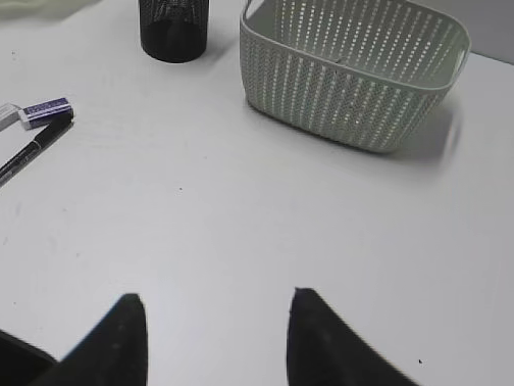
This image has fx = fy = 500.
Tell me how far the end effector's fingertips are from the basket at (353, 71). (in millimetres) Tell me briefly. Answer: Roughly 356 millimeters.
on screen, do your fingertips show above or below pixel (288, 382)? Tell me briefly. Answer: The fingertips appear above pixel (288, 382) in the picture.
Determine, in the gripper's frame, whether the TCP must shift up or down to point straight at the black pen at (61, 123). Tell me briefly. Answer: Move down.
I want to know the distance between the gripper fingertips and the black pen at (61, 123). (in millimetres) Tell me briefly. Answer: 404 millimeters.
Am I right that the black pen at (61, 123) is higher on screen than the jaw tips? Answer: Yes.
